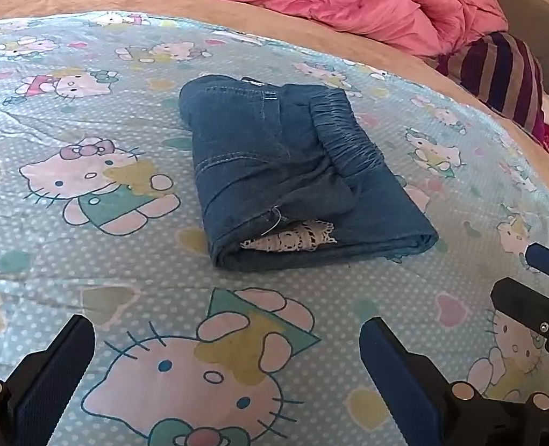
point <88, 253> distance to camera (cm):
17.6
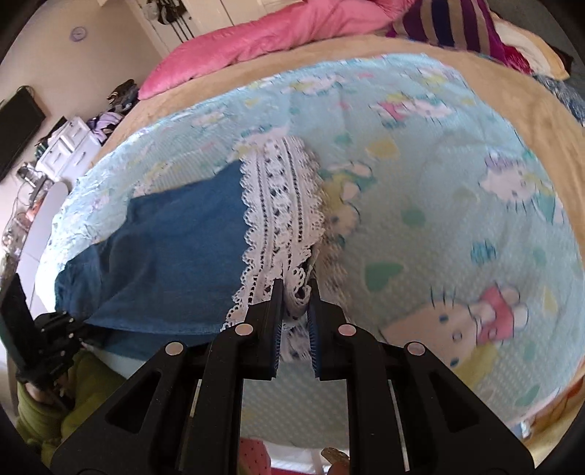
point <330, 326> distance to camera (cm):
8.0
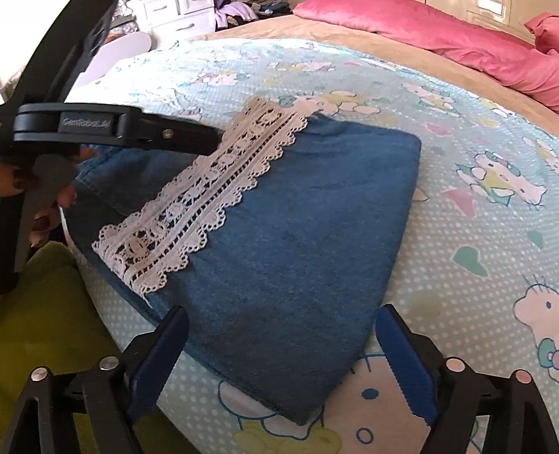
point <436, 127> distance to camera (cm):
27.5
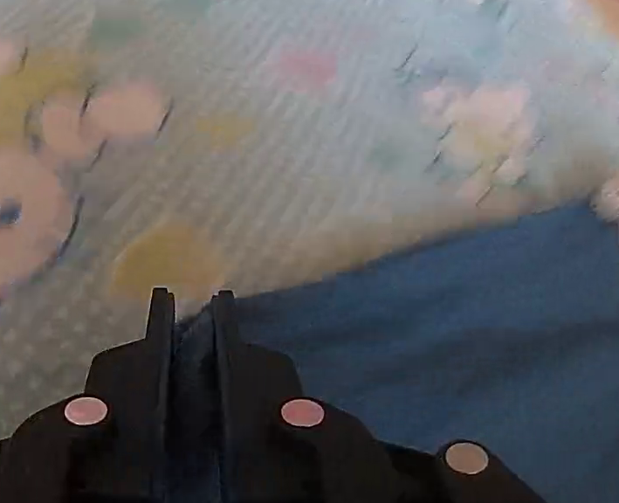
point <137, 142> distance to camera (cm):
16.6
